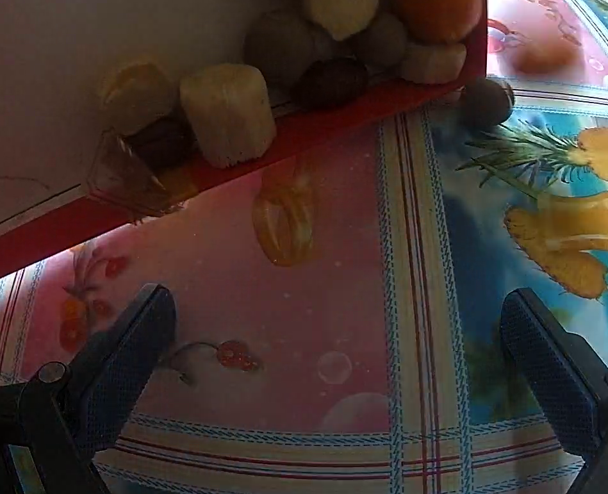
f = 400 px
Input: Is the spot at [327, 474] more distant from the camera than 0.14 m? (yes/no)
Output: no
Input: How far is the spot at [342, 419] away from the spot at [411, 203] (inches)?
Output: approximately 2.9 in
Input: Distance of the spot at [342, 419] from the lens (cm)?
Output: approximately 10.2 cm
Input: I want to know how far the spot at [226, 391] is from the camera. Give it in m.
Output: approximately 0.108 m
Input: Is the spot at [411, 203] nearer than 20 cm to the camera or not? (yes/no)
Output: yes
